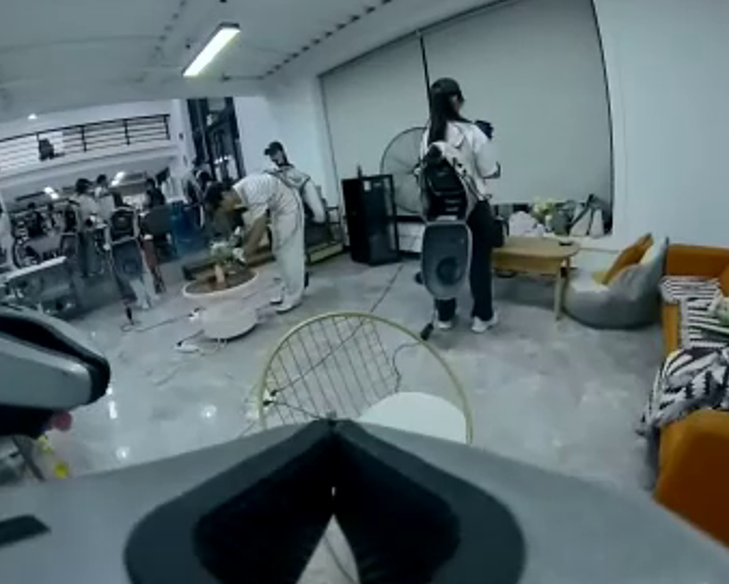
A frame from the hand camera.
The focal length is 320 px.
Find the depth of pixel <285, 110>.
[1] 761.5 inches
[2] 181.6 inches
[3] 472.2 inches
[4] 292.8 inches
[2] 181.6 inches
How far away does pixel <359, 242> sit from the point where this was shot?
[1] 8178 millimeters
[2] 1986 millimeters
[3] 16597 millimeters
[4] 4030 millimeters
[4] 4030 millimeters
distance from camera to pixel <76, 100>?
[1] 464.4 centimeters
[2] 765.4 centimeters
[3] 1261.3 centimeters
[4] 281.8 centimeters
[4] 281.8 centimeters
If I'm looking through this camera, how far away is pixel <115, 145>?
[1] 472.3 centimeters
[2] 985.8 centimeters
[1] 472.3 centimeters
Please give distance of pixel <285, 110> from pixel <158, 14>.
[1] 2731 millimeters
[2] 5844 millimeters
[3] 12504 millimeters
[1] 2731 millimeters
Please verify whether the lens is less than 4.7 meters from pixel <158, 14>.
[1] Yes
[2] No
[1] Yes
